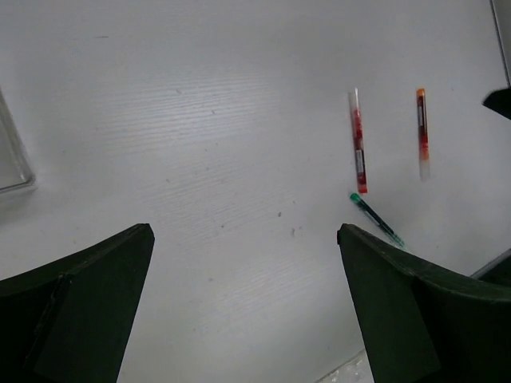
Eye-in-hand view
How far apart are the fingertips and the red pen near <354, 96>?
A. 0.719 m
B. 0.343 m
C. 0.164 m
B
